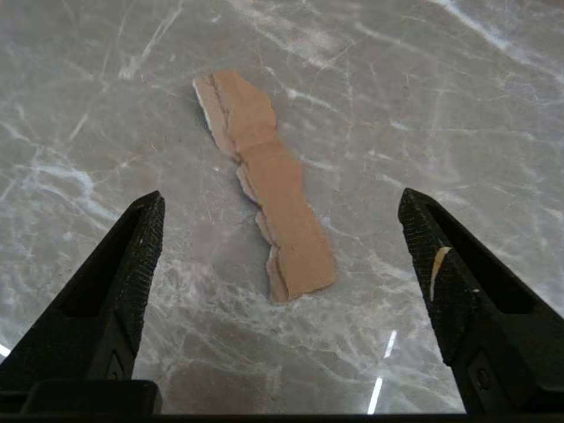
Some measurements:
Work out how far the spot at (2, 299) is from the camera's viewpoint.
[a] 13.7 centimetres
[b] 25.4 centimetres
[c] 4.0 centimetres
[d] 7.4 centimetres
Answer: [a] 13.7 centimetres
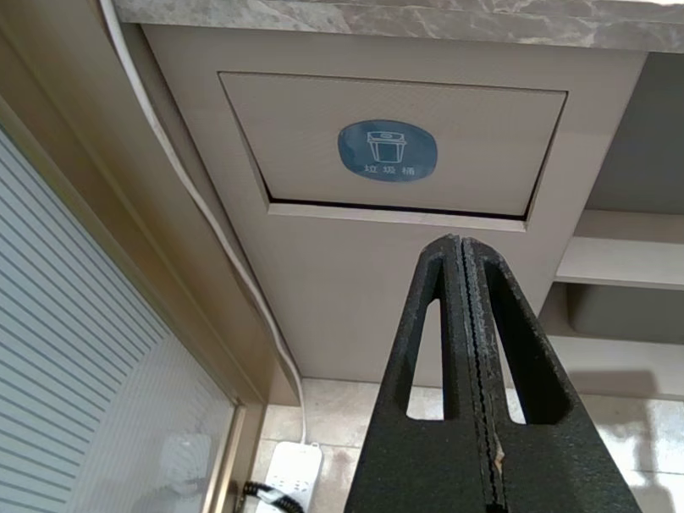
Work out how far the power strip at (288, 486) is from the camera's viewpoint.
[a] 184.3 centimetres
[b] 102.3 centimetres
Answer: [b] 102.3 centimetres
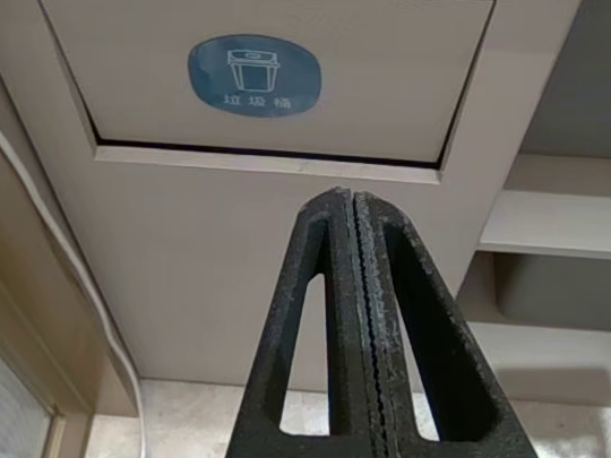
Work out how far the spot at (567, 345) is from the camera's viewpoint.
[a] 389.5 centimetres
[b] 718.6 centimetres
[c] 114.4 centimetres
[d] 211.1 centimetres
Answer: [c] 114.4 centimetres
